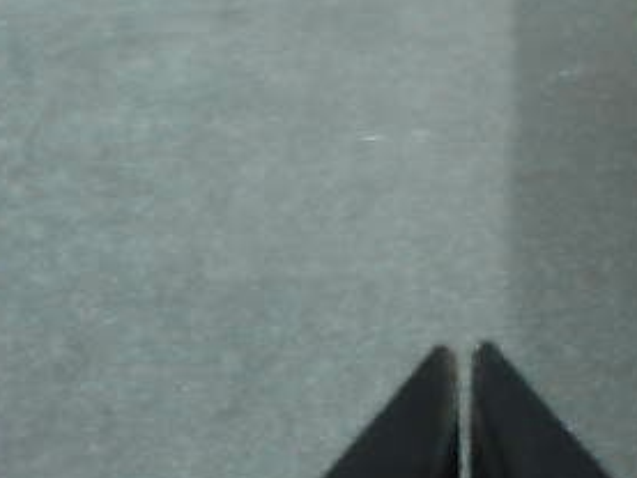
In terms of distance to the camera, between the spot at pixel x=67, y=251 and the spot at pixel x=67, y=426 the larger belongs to the spot at pixel x=67, y=251.
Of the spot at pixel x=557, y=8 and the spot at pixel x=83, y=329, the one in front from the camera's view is the spot at pixel x=83, y=329.
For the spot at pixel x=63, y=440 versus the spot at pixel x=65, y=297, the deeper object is the spot at pixel x=65, y=297.
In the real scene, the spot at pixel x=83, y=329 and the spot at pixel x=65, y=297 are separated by 0.018m, point to point.
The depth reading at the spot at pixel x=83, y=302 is 0.332m.
